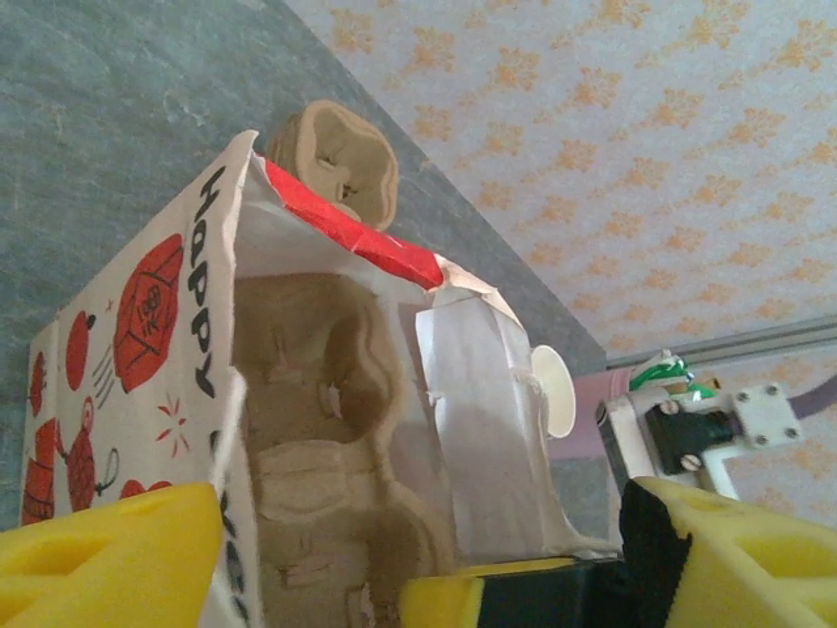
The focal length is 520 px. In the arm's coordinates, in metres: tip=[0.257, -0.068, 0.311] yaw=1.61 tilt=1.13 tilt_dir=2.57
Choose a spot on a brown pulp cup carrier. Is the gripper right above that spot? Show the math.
Brown pulp cup carrier: pixel (327, 144)
Where the gripper would land: left of the image
Error right in the image ≈ 0.147 m
Error up in the image ≈ 0.302 m
Image right, in the arm's axes = (cos(yaw), sin(yaw)) = (cos(1.61), sin(1.61)) = (-0.039, 0.999)
Image up, in the arm's axes = (-sin(yaw), cos(yaw)) = (-0.999, -0.039)
Move = error right × image right + error up × image up = 0.147 × (-0.039, 0.999) + 0.302 × (-0.999, -0.039) = (-0.307, 0.135) m
Goal = tip + move = (0.257, -0.068) + (-0.307, 0.135) = (-0.050, 0.067) m
Length of the move = √((-0.307)² + 0.135²) = 0.335 m
Lined up (within 0.02 m)? 0.335 ≥ 0.02, so no
